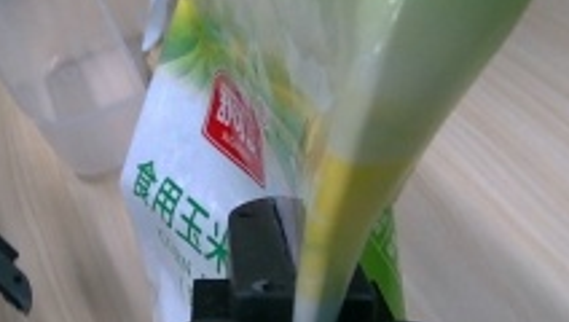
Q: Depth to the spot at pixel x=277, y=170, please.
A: 11.0 cm from the camera.
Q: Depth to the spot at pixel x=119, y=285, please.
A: 27.3 cm from the camera.
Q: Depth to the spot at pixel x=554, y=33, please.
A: 37.8 cm from the camera.
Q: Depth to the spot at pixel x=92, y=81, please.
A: 38.7 cm from the camera.
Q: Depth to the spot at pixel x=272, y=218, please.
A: 10.5 cm from the camera.
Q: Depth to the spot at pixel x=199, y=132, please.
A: 15.4 cm from the camera.
